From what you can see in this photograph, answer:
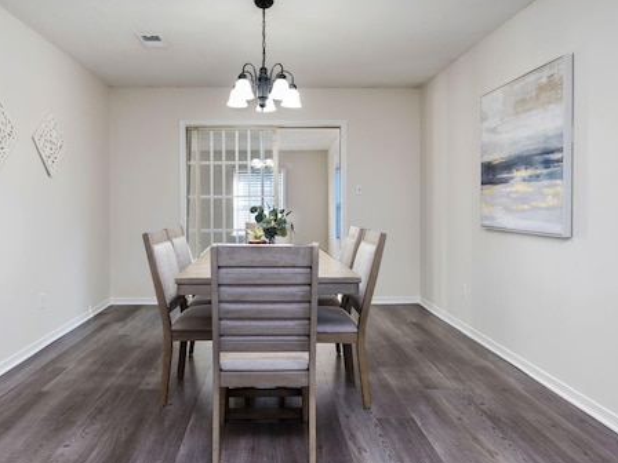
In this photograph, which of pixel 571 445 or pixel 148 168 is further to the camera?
pixel 148 168

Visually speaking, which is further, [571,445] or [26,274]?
[26,274]

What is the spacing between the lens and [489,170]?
3732 millimetres

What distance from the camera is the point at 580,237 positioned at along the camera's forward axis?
9.01 feet

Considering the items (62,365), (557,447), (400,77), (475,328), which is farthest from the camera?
(400,77)

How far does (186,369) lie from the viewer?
3195 millimetres

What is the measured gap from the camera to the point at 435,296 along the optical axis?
16.6ft

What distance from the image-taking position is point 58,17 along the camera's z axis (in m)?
3.19

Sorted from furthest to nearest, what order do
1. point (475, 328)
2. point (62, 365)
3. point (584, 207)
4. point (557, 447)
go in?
point (475, 328), point (62, 365), point (584, 207), point (557, 447)

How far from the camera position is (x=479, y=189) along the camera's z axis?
156 inches

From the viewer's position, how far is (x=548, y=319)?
10.0 feet

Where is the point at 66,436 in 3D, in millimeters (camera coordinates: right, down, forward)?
(-1146, 967, 2223)

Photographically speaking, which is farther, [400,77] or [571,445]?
[400,77]

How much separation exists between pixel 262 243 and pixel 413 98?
289 cm

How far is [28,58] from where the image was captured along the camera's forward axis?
334 cm

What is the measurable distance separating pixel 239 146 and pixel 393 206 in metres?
1.90

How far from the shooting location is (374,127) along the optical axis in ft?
17.7

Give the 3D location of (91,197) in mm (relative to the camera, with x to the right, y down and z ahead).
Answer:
(-2179, -339, 4646)

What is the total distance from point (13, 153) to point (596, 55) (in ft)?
11.8

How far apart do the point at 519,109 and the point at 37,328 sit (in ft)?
12.4

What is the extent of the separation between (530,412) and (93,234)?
402 cm

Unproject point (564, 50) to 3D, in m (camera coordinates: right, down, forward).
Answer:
(1.47, -1.05, 2.85)

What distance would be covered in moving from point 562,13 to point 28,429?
3.67 meters
